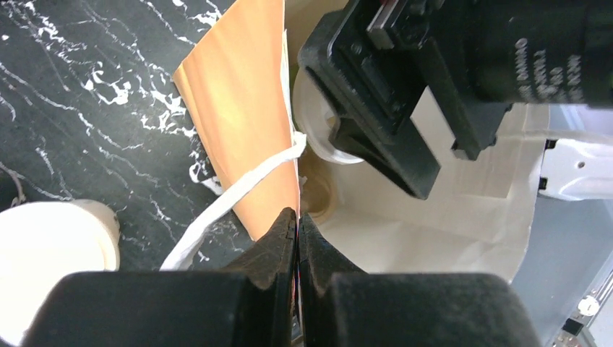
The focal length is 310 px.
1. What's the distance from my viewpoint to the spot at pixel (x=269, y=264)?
I'd estimate 81 millimetres.
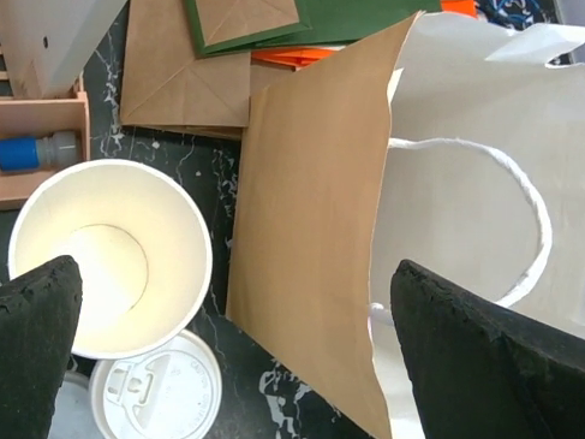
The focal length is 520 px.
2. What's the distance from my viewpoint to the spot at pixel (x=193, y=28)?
I'd estimate 472 millimetres.
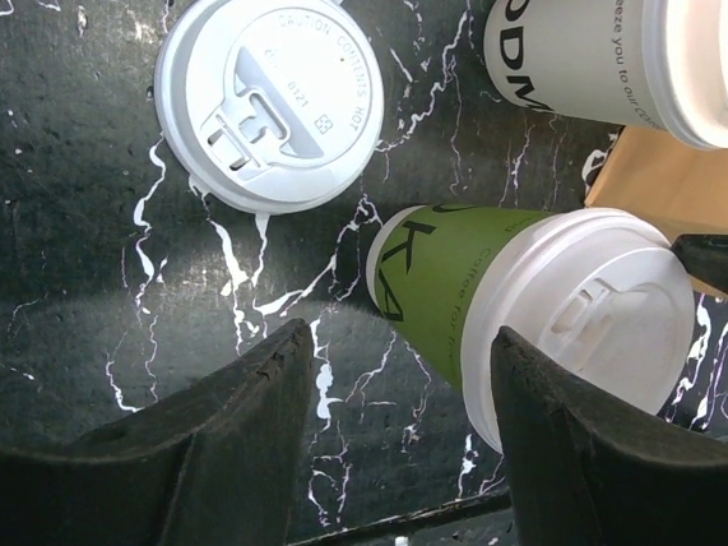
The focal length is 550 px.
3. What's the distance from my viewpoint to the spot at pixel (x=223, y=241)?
I'd estimate 231 millimetres.
